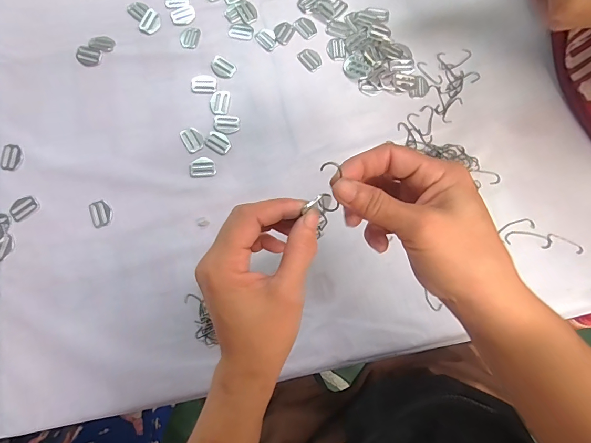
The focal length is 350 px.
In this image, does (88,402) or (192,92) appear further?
(192,92)

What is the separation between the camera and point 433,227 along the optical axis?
0.19 meters

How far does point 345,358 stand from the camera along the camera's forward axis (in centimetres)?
39.0

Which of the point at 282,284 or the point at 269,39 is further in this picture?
the point at 269,39

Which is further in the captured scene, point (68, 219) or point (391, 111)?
point (391, 111)

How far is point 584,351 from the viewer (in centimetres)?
21.7

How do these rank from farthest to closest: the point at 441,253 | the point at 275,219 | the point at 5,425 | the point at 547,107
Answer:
the point at 547,107 > the point at 5,425 > the point at 275,219 > the point at 441,253

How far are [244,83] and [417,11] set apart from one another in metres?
0.26

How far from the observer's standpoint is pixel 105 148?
419mm

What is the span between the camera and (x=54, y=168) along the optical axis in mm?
409

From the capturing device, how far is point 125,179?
41.3 centimetres

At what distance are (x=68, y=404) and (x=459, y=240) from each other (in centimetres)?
40.3

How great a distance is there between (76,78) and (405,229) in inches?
18.11

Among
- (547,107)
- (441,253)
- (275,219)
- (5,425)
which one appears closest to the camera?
(441,253)

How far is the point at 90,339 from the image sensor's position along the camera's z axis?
36.7cm

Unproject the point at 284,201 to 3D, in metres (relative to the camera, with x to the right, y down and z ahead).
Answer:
(-0.007, -0.013, 0.219)

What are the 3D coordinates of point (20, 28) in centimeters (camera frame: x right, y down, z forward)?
(-37.0, -26.0, 44.4)

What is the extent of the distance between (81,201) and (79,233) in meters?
0.04

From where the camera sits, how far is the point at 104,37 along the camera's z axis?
0.45m

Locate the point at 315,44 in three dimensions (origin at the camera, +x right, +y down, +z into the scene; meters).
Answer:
(0.026, -0.239, 0.469)

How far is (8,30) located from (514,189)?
0.69 metres

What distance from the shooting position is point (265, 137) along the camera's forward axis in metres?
0.44

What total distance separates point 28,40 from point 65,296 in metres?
0.34
